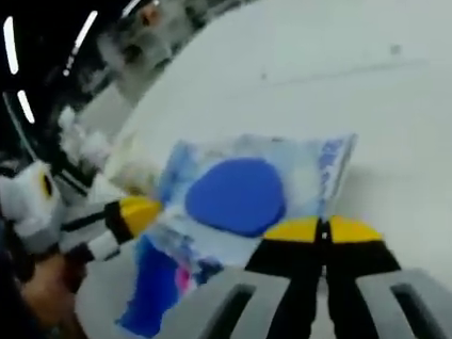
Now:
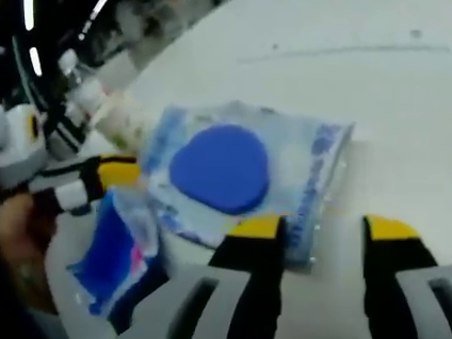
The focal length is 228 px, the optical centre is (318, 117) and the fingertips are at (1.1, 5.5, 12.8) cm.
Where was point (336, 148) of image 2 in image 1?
[340, 160]
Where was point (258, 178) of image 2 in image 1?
[274, 201]
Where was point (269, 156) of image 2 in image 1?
[282, 180]
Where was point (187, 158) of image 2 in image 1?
[202, 191]
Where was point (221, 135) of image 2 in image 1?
[234, 168]
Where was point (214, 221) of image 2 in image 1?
[238, 242]
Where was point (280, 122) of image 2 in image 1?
[287, 146]
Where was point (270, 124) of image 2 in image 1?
[278, 149]
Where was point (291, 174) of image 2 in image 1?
[303, 192]
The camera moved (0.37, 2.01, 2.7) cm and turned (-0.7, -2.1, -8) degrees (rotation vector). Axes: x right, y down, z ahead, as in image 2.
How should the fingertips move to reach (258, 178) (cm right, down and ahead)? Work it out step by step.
Same point in image 1: (274, 201)
Lens distortion: too large to triangulate
Depth ≈ 14.9 cm
Right of the camera ≈ -4.1 cm
Down from the camera ≈ 4.2 cm
From the fingertips = (right, down, depth) - fingertips = (-4.1, 4.2, 14.9) - (1.1, 5.5, 12.8) = (-5.2, -1.3, 2.1) cm
Would the fingertips close on that exact spot? no
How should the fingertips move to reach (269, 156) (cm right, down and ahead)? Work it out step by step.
Same point in image 1: (282, 180)
Lens distortion: too large to triangulate
Depth ≈ 16.1 cm
Right of the camera = (x - centre x) * depth / focal length = (269 - 318) * 16.1 / 228 = -3.5 cm
Down from the camera = (y - centre y) * depth / focal length = (156 - 117) * 16.1 / 228 = 2.8 cm
From the fingertips = (right, down, depth) - fingertips = (-3.5, 2.8, 16.1) - (1.1, 5.5, 12.8) = (-4.6, -2.7, 3.3) cm
Would the fingertips close on that exact spot? no
